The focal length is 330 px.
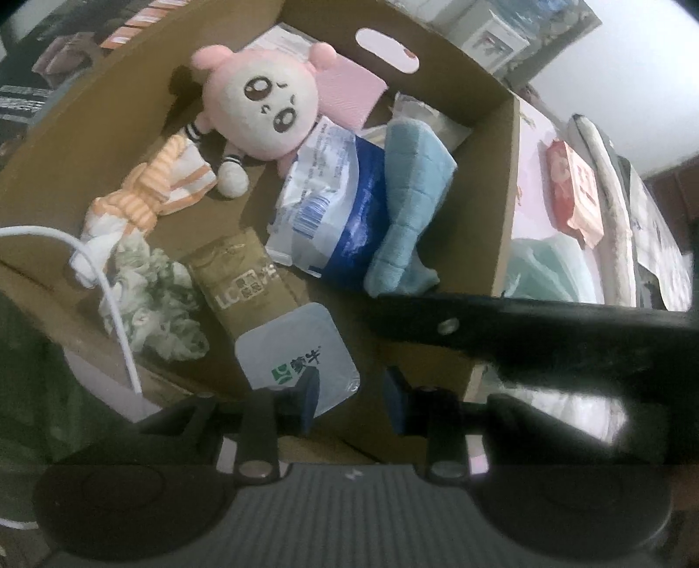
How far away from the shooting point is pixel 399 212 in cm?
22.5

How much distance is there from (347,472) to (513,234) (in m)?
0.412

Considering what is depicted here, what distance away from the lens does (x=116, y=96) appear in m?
0.137

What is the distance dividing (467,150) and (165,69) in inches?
11.55

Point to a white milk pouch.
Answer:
(297, 354)

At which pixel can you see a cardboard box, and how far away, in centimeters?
(503, 184), 22.6 centimeters

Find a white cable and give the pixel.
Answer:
(107,289)

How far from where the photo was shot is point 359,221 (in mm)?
231

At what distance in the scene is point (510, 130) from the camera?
0.819 feet

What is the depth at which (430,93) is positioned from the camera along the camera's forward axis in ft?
1.022

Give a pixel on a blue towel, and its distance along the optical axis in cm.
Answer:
[415, 206], 22.3 cm

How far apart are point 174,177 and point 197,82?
11.6 cm

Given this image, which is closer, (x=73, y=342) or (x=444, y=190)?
(x=73, y=342)

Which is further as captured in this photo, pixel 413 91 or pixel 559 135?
pixel 559 135

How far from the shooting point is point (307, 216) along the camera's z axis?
220mm

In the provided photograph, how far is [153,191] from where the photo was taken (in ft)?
0.593

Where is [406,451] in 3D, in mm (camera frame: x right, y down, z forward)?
(32, 91, 178)

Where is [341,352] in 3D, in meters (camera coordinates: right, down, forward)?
(-0.007, 0.032, 0.198)

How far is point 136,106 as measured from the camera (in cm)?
16.6

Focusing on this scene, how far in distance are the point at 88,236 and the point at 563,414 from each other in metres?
0.414

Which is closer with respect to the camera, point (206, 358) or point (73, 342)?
point (73, 342)

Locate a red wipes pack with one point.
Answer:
[577,192]

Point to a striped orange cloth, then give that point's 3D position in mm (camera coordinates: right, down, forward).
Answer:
(162, 192), at (-129, -72, 185)
